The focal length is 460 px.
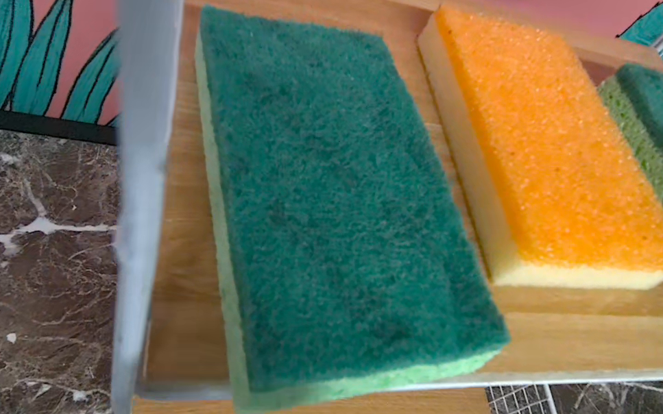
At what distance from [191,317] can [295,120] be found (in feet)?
0.20

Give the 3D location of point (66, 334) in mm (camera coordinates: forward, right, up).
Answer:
(328, -193, -87)

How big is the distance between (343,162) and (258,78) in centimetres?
3.7

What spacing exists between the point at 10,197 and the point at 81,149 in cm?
6.9

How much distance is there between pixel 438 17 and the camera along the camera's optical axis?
20.2 cm

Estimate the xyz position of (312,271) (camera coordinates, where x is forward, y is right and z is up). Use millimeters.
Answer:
(115, -5, -15)

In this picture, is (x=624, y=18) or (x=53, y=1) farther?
(x=624, y=18)

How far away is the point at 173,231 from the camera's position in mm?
129

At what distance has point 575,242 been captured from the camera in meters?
0.15

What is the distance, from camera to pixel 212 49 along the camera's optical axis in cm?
14.5

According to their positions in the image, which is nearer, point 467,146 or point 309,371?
point 309,371

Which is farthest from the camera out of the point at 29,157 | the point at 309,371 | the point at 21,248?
the point at 29,157

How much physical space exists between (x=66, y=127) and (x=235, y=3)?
0.32 meters

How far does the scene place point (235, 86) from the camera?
0.14 meters

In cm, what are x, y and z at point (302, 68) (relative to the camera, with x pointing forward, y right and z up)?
(15.3, -1.0, 4.3)

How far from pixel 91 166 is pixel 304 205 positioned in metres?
0.35

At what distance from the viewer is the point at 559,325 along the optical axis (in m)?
0.16

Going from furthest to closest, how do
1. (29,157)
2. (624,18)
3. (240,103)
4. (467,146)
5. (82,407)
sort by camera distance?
1. (624,18)
2. (29,157)
3. (82,407)
4. (467,146)
5. (240,103)

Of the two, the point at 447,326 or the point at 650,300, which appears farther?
the point at 650,300

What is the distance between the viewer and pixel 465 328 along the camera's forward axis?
12.0 centimetres

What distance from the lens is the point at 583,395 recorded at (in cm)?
46.7

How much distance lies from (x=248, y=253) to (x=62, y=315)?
0.29m

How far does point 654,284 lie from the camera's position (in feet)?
0.58
